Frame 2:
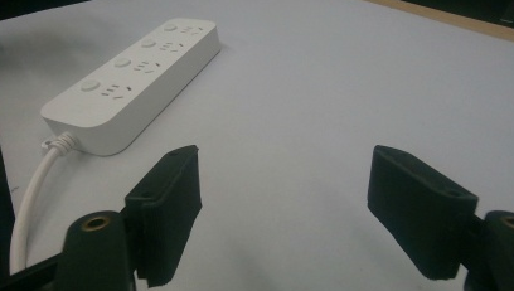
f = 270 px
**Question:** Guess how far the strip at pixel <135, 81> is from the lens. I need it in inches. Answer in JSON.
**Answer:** {"estimate_in": 9.5}

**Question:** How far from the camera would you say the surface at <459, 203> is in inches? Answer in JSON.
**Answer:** {"estimate_in": 2.6}

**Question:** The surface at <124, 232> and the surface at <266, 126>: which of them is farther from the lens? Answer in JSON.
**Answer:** {"estimate": "surface at <266, 126>"}

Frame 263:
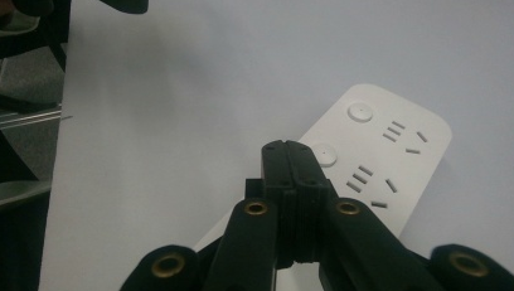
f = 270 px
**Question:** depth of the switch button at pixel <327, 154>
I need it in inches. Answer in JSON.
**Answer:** {"estimate_in": 5.9}

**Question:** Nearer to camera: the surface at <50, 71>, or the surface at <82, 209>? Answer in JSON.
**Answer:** {"estimate": "surface at <82, 209>"}

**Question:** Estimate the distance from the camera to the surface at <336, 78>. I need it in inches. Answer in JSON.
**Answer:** {"estimate_in": 9.5}

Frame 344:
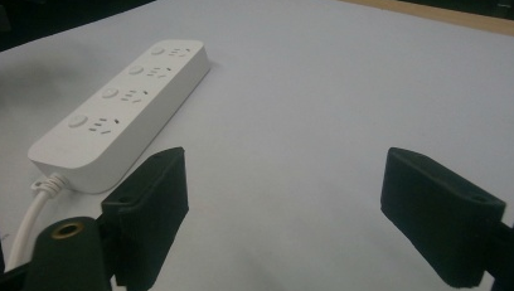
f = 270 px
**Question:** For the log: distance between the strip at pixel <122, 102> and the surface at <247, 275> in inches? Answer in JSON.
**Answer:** {"estimate_in": 7.3}

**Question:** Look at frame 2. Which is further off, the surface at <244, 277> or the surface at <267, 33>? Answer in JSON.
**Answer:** {"estimate": "surface at <267, 33>"}

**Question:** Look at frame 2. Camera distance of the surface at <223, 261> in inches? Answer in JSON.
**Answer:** {"estimate_in": 6.2}

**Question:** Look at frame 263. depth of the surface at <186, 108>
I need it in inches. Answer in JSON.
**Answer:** {"estimate_in": 8.5}

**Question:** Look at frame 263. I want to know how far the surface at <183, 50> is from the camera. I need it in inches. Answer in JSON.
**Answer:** {"estimate_in": 10.3}

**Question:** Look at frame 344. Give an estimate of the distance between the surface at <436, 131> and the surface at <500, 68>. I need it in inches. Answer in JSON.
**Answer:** {"estimate_in": 5.3}

